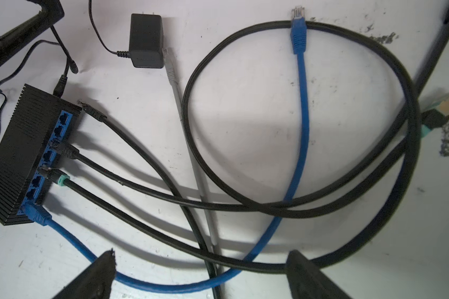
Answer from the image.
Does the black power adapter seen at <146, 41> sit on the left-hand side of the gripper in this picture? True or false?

true

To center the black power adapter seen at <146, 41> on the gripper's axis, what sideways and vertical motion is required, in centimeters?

5.9 centimeters left; 10.5 centimeters up

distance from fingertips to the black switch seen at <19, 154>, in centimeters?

approx. 24.3 centimeters

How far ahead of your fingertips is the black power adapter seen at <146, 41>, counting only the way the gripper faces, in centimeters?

approx. 17.2 centimeters

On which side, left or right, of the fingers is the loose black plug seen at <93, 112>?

left

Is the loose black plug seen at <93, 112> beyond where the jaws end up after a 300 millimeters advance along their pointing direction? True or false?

false

